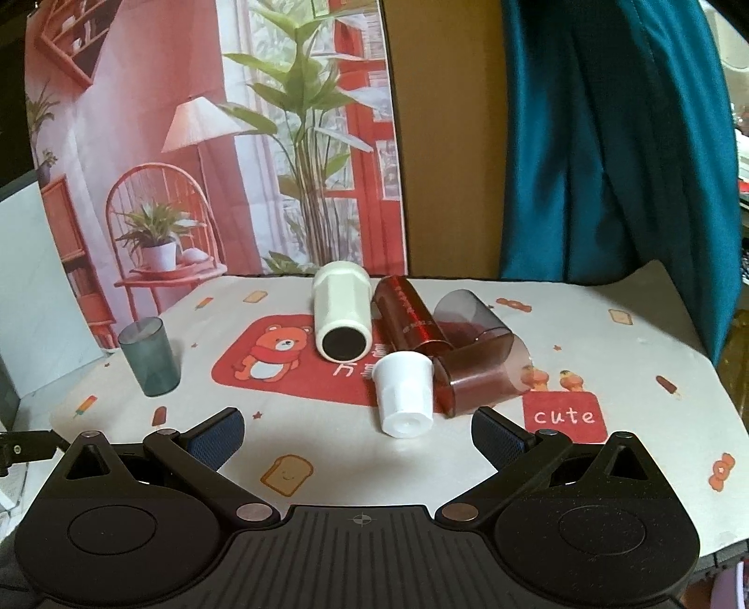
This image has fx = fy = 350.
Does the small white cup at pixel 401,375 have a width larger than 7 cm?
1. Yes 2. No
2
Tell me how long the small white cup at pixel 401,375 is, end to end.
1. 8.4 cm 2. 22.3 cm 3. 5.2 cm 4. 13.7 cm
1
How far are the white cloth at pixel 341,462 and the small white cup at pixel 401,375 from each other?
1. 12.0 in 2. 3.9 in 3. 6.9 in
2
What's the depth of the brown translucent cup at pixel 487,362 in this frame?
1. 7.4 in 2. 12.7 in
2
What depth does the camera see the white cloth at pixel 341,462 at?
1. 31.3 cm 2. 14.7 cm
1
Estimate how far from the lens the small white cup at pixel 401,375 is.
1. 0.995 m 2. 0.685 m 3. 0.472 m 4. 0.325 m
4
